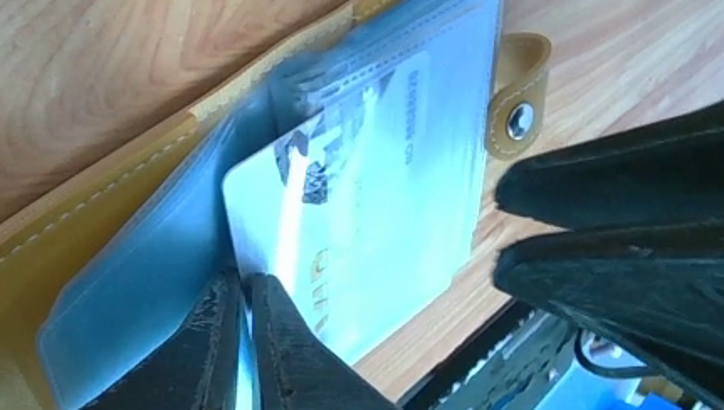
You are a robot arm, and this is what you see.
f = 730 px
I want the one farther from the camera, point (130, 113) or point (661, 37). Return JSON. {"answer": "point (661, 37)"}
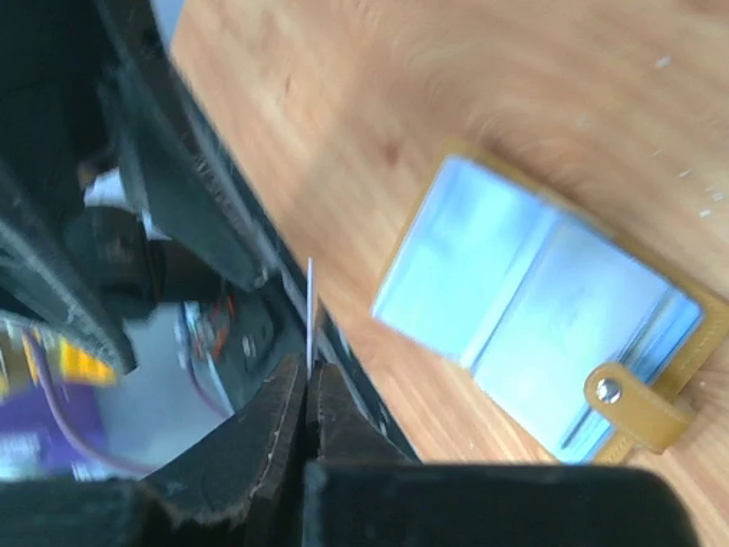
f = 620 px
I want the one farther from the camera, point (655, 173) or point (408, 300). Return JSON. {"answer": "point (408, 300)"}
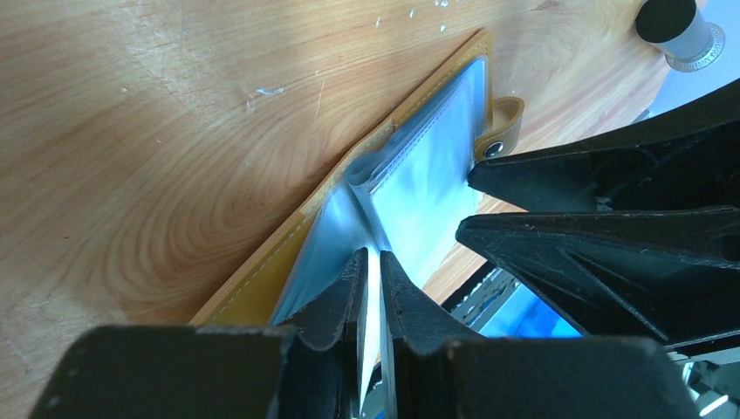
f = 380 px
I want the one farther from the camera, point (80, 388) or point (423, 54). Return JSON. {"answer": "point (423, 54)"}
